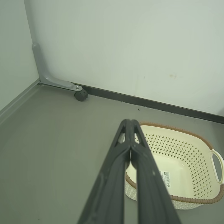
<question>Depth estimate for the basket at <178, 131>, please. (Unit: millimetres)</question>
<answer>511 millimetres</answer>
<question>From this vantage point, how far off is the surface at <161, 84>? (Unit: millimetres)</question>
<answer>707 millimetres</answer>
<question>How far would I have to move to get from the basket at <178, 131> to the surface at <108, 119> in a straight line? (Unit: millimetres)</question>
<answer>325 millimetres</answer>
